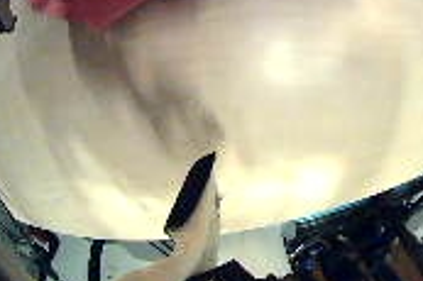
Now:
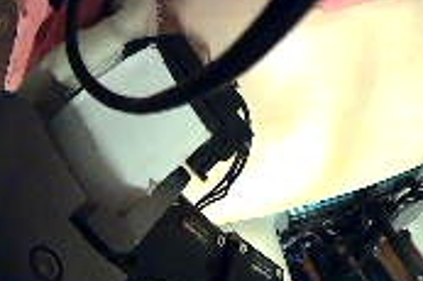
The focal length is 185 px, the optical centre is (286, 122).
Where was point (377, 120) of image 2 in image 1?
[402, 112]
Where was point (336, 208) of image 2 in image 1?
[347, 214]
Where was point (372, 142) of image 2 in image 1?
[396, 139]
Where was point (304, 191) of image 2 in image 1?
[316, 198]
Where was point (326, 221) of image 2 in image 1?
[336, 227]
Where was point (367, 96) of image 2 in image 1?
[392, 81]
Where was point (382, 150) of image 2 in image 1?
[405, 148]
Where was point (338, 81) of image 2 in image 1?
[359, 60]
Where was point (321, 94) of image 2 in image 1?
[338, 75]
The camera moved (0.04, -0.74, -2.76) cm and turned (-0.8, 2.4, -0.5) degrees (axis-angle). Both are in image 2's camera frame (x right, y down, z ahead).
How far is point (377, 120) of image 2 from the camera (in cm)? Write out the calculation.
Same point in image 1: (402, 112)
Lens distortion: too large to triangulate
Depth by eye ≈ 15.8 cm
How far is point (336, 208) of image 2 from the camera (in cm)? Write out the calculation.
Same point in image 1: (347, 214)
Lens distortion: too large to triangulate
Depth by eye ≈ 32.1 cm
